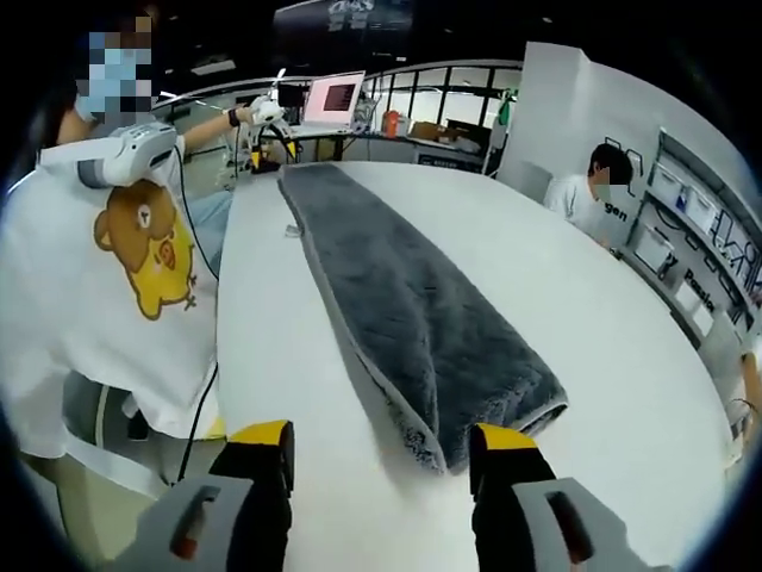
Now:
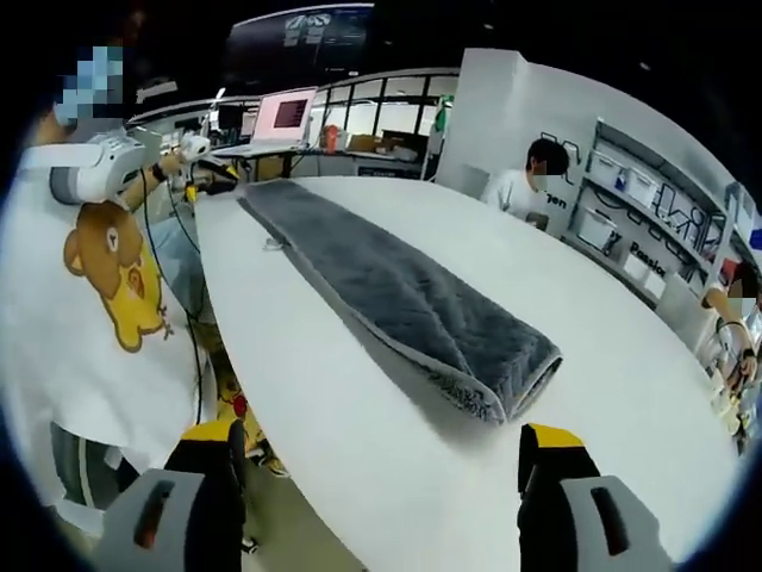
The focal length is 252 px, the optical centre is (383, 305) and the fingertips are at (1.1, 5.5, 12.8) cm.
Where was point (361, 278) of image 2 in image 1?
[360, 276]
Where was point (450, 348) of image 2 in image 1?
[423, 372]
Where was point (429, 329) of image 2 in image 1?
[407, 345]
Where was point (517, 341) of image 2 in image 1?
[514, 376]
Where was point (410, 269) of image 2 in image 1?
[420, 272]
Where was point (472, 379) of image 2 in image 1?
[417, 418]
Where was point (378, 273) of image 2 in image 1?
[381, 272]
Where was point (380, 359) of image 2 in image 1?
[352, 370]
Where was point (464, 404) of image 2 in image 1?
[406, 444]
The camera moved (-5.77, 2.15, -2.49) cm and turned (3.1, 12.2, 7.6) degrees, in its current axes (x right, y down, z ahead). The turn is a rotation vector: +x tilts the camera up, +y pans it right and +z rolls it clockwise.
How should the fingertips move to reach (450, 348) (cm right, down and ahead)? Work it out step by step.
Same point in image 1: (423, 372)
Lens distortion: small
With the camera's turn undone = (423, 372) rotated by (-3.1, -12.2, -7.6) degrees = (379, 383)
Shift in x = 379 - 450 = -71 px
Pixels from centre = 379 - 383 = -4 px
Depth = (focal length * move right - pixels from centre * move ahead) / shift = (252 * (-5.77) - (-4) * (-2.49)) / (-71) = (-1454.04 - 9.96) / (-71) = -1464 / (-71) = 20.6 cm
Right of the camera: about 5.7 cm
Down from the camera: about 3.7 cm
Offset = (right, down, depth) - fingertips = (5.7, 3.7, 20.6) - (1.1, 5.5, 12.8) = (4.6, -1.8, 7.8) cm
Between the fingers? no
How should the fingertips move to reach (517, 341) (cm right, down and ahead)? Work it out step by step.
Same point in image 1: (514, 376)
Lens distortion: large, but it has little effect on this depth
With the camera's turn undone = (514, 376) rotated by (-3.1, -12.2, -7.6) degrees = (461, 371)
Shift in x = 461 - 517 = -56 px
Pixels from centre = 461 - 383 = 78 px
Depth = (focal length * move right - pixels from centre * move ahead) / shift = (252 * (-5.77) - 78 * (-2.49)) / (-56) = (-1454.04 - (-194.22)) / (-56) = -1259.82 / (-56) = 22.5 cm
Right of the camera: about 13.3 cm
Down from the camera: about 3.6 cm
Offset = (right, down, depth) - fingertips = (13.3, 3.6, 22.5) - (1.1, 5.5, 12.8) = (12.2, -1.9, 9.7) cm
Between the fingers? no
